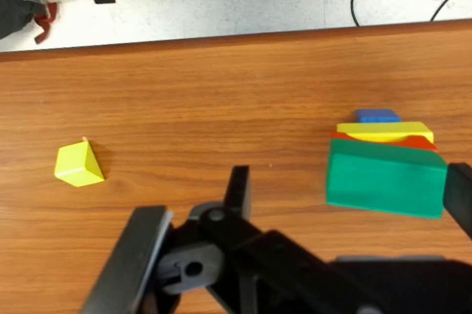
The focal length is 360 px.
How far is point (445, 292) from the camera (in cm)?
8.5
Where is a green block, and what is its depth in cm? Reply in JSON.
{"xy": [385, 178], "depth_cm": 19.3}
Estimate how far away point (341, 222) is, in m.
0.327
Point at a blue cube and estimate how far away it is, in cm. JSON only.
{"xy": [368, 116], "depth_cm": 27.3}
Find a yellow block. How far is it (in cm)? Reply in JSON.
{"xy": [77, 170], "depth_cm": 30.8}
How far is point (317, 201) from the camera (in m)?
0.321
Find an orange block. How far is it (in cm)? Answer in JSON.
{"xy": [414, 141], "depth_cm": 22.6}
